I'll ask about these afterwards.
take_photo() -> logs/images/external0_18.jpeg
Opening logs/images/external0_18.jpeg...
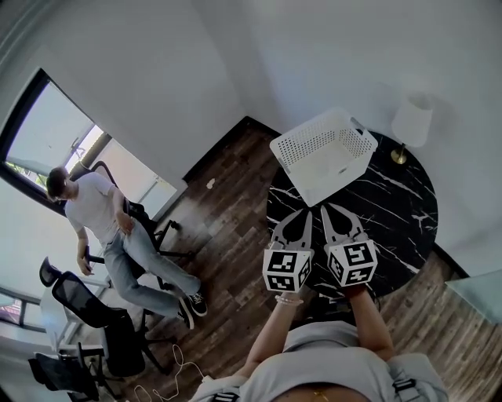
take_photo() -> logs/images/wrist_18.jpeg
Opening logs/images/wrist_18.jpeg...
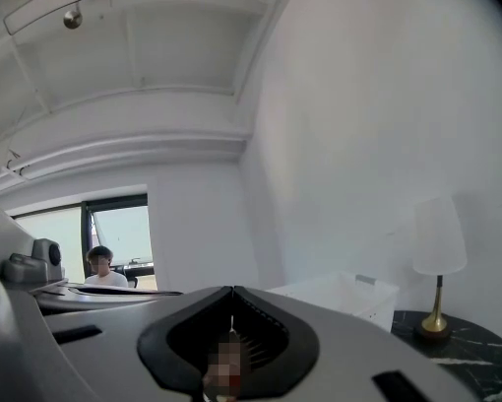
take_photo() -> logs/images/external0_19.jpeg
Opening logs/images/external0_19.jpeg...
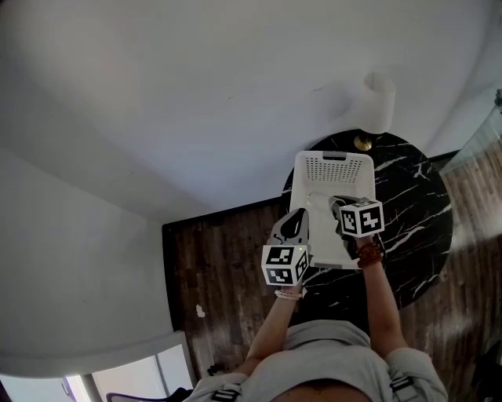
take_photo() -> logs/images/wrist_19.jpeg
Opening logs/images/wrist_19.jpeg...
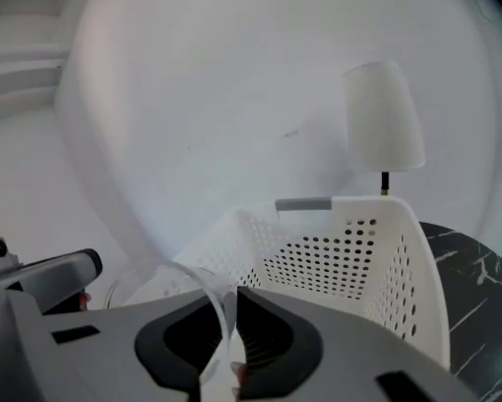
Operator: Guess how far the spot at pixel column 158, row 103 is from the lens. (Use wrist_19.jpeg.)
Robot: About 0.366m
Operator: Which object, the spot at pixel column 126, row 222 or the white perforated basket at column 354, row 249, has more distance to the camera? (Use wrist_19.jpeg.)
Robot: The spot at pixel column 126, row 222
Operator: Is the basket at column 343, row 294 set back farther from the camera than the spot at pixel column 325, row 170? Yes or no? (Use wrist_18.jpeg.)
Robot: No
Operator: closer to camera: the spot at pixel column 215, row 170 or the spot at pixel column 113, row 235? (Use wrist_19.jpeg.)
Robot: The spot at pixel column 215, row 170
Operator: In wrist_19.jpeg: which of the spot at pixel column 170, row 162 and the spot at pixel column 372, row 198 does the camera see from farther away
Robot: The spot at pixel column 170, row 162
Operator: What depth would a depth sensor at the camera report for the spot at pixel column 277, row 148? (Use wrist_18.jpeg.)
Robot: About 1.021m
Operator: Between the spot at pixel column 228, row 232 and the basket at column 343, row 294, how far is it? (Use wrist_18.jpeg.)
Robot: About 1.226m
